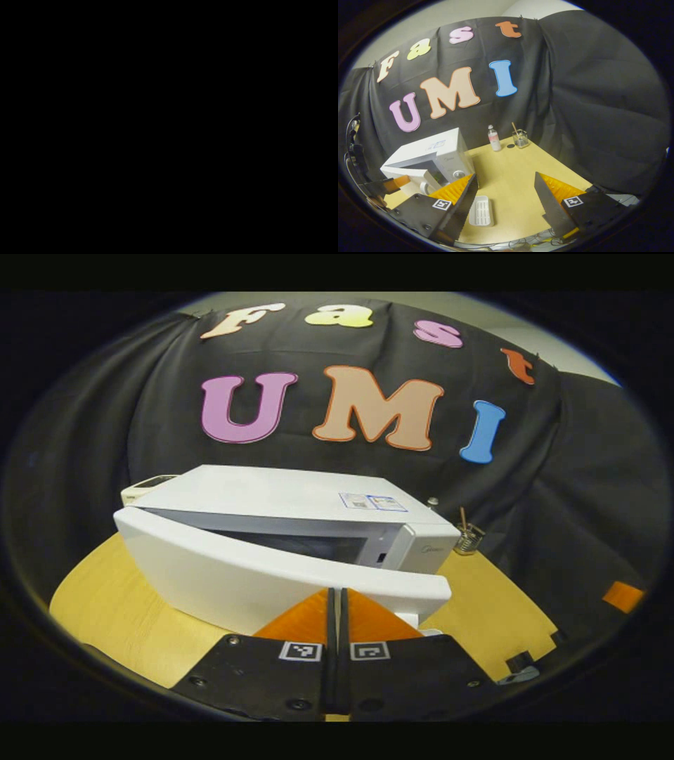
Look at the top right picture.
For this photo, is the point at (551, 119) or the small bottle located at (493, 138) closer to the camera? small bottle located at (493, 138)
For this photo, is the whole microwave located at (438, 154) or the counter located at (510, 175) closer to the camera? whole microwave
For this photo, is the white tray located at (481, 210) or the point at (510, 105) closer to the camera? white tray located at (481, 210)
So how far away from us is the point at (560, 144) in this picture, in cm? 97.8
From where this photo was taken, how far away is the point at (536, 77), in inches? 31.0
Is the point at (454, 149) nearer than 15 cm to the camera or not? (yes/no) No.
